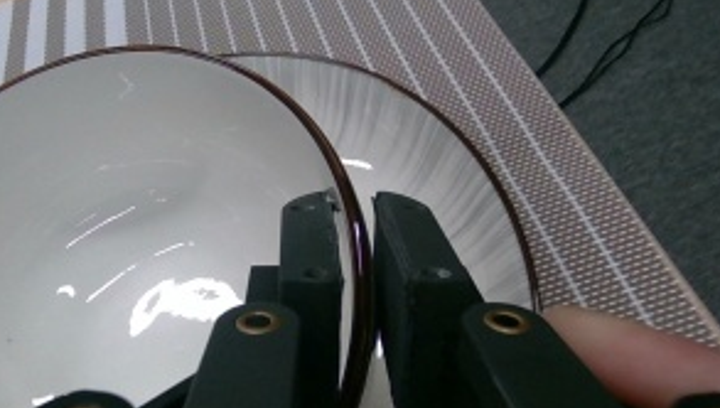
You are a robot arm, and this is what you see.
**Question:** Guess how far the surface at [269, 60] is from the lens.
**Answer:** 18.1cm

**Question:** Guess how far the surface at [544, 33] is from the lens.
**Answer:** 110.2cm

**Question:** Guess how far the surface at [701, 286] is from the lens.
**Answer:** 80.4cm

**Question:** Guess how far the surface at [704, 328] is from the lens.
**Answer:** 14.8cm

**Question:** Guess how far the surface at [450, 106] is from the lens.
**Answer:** 19.8cm

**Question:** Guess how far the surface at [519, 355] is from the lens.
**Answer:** 6.5cm

